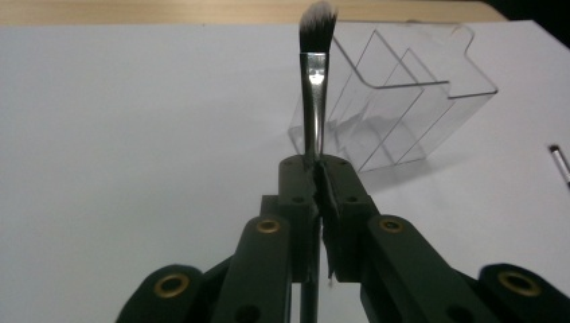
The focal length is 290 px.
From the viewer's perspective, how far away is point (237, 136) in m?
0.24

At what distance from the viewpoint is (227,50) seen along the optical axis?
0.979ft

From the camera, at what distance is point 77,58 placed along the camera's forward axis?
9.80 inches

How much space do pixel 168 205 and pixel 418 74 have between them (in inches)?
7.97

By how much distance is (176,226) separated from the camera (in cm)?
18.8

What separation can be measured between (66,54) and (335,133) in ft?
0.79

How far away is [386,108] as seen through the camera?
17.1 cm

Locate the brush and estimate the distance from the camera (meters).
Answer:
(313, 81), 0.099 meters

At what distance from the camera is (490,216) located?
25.3 centimetres

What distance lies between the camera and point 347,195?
8.1 cm

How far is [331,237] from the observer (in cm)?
8.3

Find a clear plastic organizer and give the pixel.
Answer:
[397, 112]

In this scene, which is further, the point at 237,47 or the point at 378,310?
the point at 237,47

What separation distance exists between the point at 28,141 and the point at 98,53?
0.10 metres

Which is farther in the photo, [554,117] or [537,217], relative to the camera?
[554,117]

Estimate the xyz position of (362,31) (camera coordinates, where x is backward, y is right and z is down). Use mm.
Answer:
(-190, 51, -85)

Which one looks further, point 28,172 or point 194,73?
point 194,73

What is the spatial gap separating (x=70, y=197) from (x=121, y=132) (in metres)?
0.06

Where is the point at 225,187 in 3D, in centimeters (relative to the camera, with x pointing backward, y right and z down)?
(-21.2, -4.3, 1.9)
